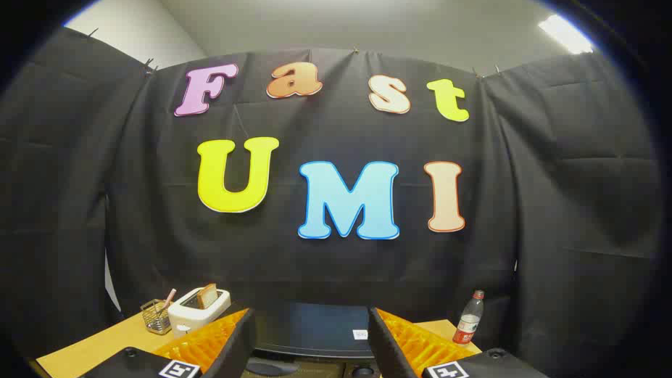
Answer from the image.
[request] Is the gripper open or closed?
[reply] It's open.
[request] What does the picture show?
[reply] A gripper with orange fingers faces a black curtain with colourful letters reading "Fast UMI", with a white toaster holding bread, a mesh holder and a bottle on a wooden surface below.
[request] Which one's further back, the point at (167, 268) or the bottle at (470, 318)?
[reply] The point at (167, 268).
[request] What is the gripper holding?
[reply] The gripper isn't holding or touching anything.
